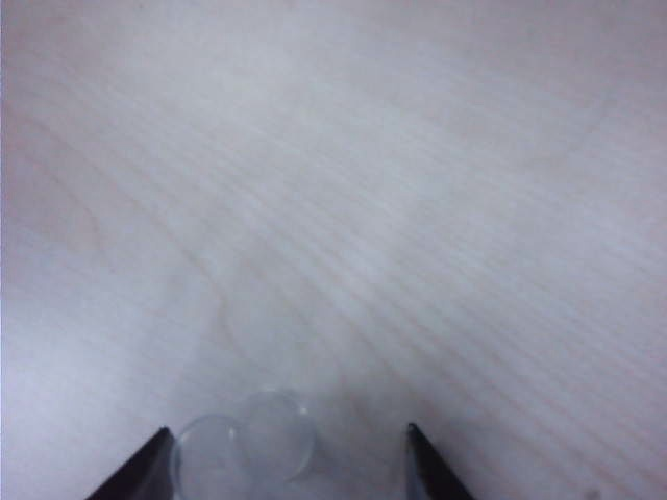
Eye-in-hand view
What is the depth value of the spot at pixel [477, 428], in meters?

~0.107 m

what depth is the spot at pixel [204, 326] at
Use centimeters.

~12.9 cm

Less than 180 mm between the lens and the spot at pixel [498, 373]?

yes

